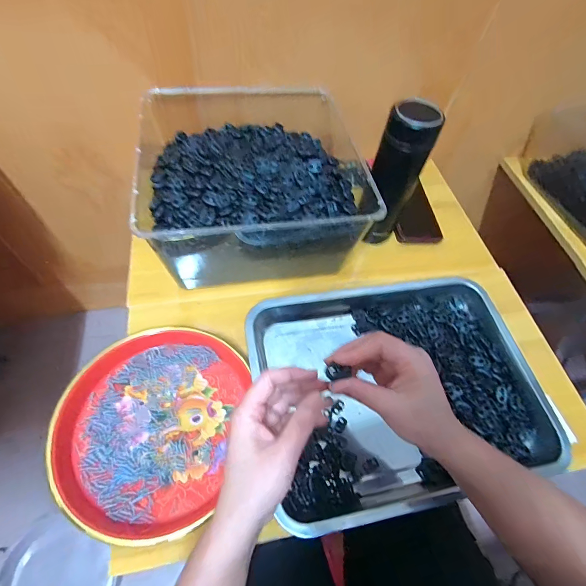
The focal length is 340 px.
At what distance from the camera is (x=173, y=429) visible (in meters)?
0.40

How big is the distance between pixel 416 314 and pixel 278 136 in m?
0.37

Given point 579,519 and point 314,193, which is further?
point 314,193

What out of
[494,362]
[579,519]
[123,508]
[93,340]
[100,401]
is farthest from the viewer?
[93,340]

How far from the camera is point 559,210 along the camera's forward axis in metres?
0.75

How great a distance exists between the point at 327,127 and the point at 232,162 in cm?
30.5

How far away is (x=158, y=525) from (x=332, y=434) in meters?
0.21

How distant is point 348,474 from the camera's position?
39.7 cm

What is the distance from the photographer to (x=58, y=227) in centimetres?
79.2

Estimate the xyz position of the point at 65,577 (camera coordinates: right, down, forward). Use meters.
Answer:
(-0.525, 0.657, 0.780)

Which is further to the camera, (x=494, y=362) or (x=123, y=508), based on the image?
(x=494, y=362)

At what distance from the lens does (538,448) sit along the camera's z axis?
1.424 ft

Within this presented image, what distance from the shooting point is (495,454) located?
0.988 feet

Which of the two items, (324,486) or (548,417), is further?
(548,417)

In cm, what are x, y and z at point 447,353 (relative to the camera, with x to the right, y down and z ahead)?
(22.0, 8.6, 48.2)

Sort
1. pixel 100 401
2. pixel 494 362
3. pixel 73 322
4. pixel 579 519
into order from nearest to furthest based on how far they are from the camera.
pixel 579 519 → pixel 100 401 → pixel 494 362 → pixel 73 322

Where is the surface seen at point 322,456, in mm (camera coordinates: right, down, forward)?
(36, 195, 402)

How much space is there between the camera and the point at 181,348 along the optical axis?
0.45 metres

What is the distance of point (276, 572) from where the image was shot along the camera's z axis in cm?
44.7

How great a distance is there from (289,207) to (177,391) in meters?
0.27

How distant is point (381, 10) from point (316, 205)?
1.932ft

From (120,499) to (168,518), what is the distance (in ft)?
0.18

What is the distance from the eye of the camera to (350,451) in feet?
1.35
